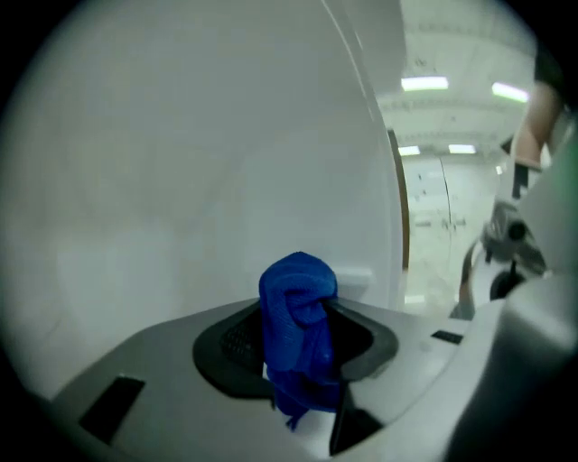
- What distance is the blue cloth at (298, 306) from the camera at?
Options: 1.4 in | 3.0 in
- 3.0 in
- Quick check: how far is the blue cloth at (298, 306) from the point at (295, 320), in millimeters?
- 9 mm
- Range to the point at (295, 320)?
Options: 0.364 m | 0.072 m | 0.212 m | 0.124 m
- 0.072 m
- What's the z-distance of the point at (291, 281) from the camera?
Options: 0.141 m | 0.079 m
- 0.079 m
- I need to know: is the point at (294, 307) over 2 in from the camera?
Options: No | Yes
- Yes
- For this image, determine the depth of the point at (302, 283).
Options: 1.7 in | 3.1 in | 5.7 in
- 3.1 in
